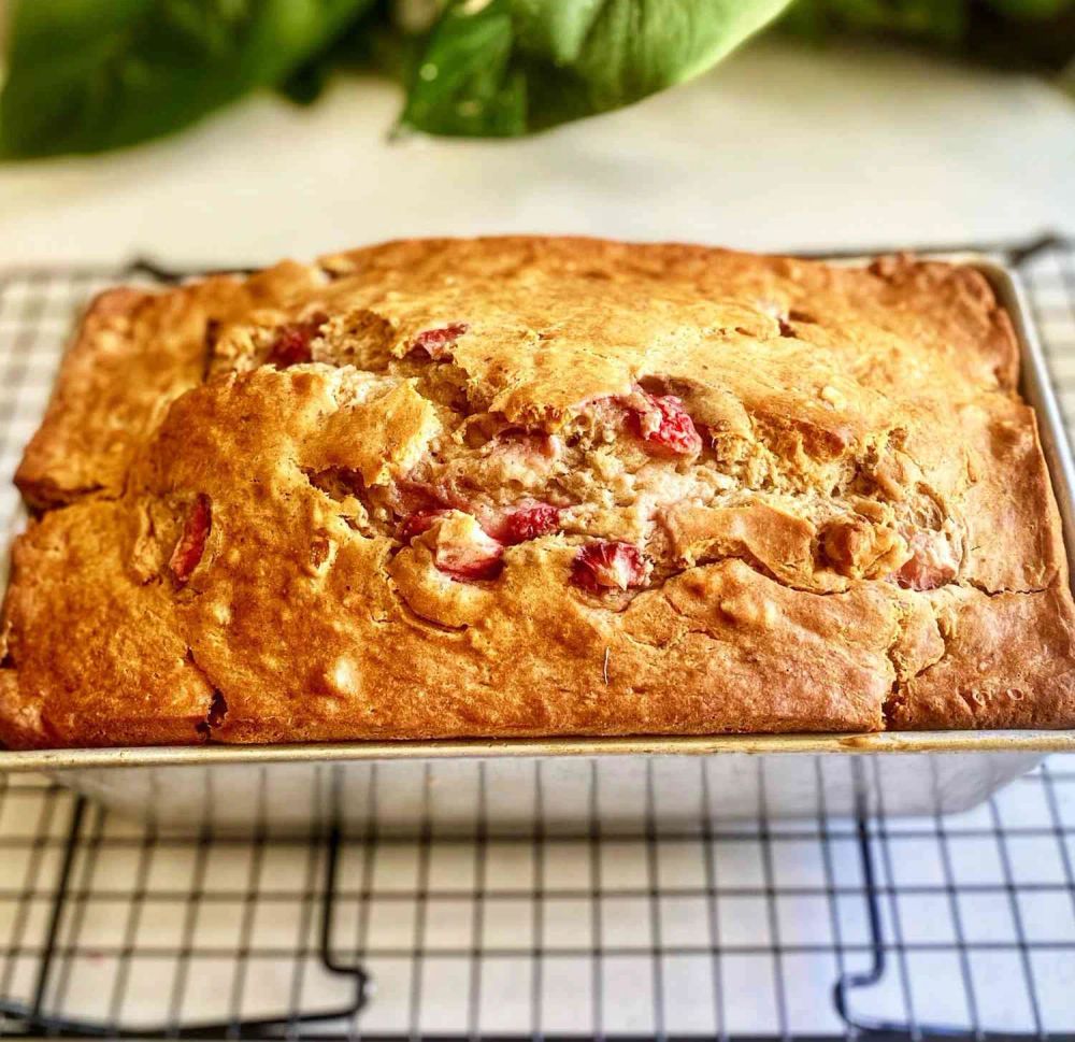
> I'm curious how long the diced strawberry in bread at (457, 543) is. [meters]
0.022m.
> How far apart, point to point, are the diced strawberry in bread at (457, 543) and the red strawberry piece at (191, 540)? [meters]
About 0.058m.
> the depth at the diced strawberry in bread at (457, 543)? [meters]
Around 0.357m.
> For my lab report, what is the width of the diced strawberry in bread at (457, 543)? [meters]
0.012m wide.
> Give the depth of the red strawberry piece at (191, 540) relative to the camera. [meters]
Its depth is about 0.369m.
